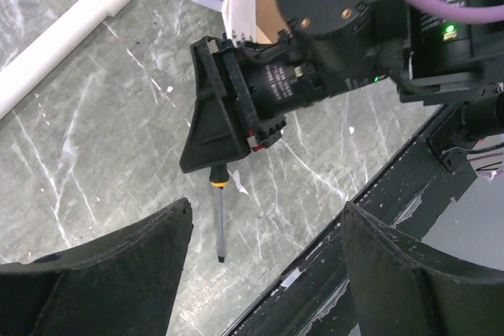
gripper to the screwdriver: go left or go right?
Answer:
left
